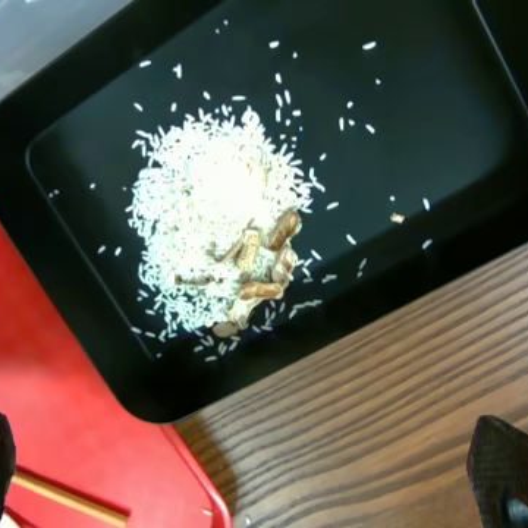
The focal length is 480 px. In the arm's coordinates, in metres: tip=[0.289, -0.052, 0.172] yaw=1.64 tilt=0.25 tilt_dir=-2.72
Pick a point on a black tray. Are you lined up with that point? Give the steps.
Black tray: pixel (495, 141)
Going straight down, the gripper lands at: (270, 265)
Error right in the picture ~ 0.114 m
Error up in the picture ~ 0.067 m
Picture right, in the arm's axes = (cos(yaw), sin(yaw)) = (cos(1.64), sin(1.64)) = (-0.069, 0.998)
Picture up, in the arm's axes = (-sin(yaw), cos(yaw)) = (-0.998, -0.069)
Move = error right * picture right + error up * picture up = 0.114 * (-0.069, 0.998) + 0.067 * (-0.998, -0.069) = (-0.075, 0.109) m
New position = tip + move = (0.289, -0.052) + (-0.075, 0.109) = (0.214, 0.057) m
Distance to move = sqrt((-0.075)**2 + 0.109**2) = 0.132 m
Lined up (within 0.02 m)? 0.132 >= 0.02, so no
